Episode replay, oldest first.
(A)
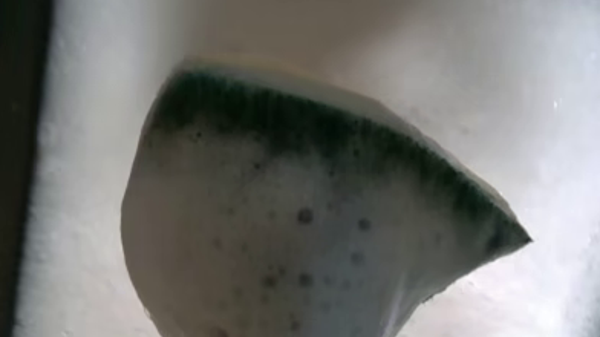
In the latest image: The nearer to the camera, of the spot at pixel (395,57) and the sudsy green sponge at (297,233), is the sudsy green sponge at (297,233).
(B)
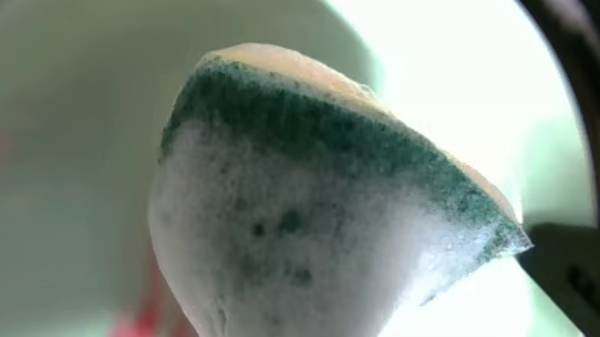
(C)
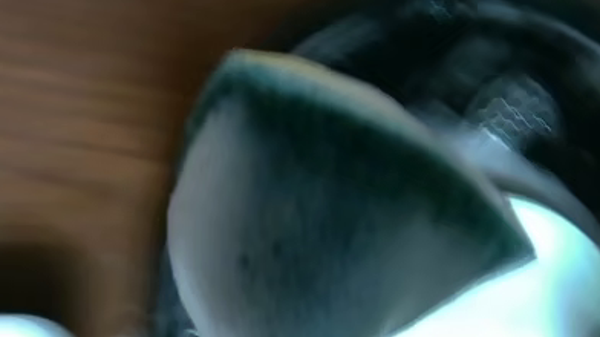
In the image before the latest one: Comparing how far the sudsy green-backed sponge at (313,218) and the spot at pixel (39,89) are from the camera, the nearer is the sudsy green-backed sponge at (313,218).
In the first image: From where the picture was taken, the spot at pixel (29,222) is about 0.139 meters away.
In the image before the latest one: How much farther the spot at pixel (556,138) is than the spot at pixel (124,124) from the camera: 0.039 meters.
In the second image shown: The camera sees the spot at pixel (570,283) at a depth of 0.147 meters.
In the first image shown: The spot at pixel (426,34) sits 0.135 meters from the camera.
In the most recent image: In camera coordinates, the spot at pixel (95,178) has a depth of 0.231 meters.
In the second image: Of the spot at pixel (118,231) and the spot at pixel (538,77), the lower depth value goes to the spot at pixel (118,231).
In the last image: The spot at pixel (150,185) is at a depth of 0.237 meters.
